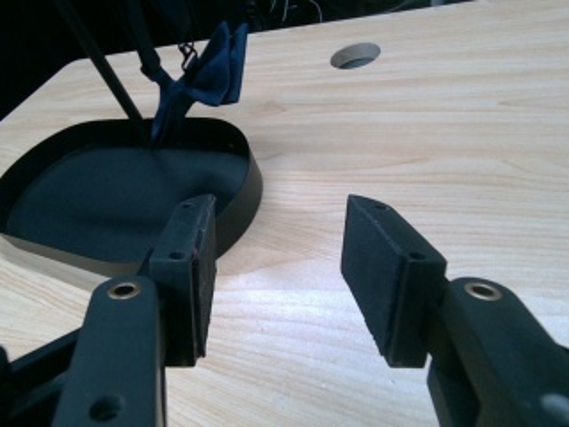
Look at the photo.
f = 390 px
Where along the depth axis is point (164,153), counting from the camera in mm? A rough figure will do. Leave out the unit. Answer: 369
Where along the depth axis is point (72,319), counting from the camera in mm? A rough figure will do. Leave out the unit. Answer: 265
Where along the depth axis is point (86,242), counting from the camera in mm? A rough figure will do. Leave out the unit. Answer: 315
Where along the depth axis is point (36,223), counting from the camera in mm? A rough figure will do. Leave out the unit. Answer: 355
Where along the depth axis is point (495,153), counting from the camera in mm? A rough figure will do. Leave out the unit. Answer: 266
Where along the depth axis is point (198,137), counting from the camera in mm? A rough figure will do. Leave out the unit. Answer: 357
Say the depth of point (107,207). (Unit: mm) A rough figure will do. Leave out the unit. Answer: 340
